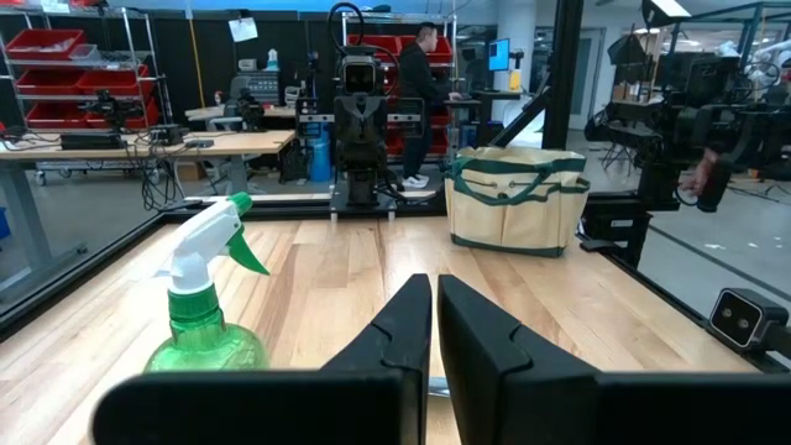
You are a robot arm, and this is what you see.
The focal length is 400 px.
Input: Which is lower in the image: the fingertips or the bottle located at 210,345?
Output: the bottle located at 210,345
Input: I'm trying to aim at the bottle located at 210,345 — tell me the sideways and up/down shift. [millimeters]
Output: left: 135 mm, down: 108 mm
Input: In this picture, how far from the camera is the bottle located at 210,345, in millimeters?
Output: 262 mm
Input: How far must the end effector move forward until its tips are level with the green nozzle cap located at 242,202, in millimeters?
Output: 187 mm
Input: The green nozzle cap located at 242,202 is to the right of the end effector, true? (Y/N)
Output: N
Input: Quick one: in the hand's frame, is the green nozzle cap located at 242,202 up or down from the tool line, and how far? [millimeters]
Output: down: 29 mm
